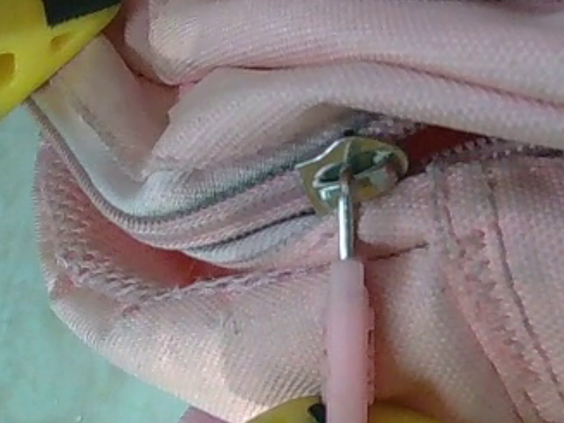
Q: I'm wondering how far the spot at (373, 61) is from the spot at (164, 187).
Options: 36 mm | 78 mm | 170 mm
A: 36 mm
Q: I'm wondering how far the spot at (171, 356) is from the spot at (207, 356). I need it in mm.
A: 7 mm
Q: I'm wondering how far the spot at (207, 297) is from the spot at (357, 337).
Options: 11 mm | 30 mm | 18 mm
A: 30 mm
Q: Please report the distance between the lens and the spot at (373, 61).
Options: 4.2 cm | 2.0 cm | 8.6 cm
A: 8.6 cm
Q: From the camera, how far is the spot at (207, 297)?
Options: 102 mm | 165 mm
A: 102 mm
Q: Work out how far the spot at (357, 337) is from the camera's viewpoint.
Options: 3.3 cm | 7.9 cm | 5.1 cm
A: 7.9 cm
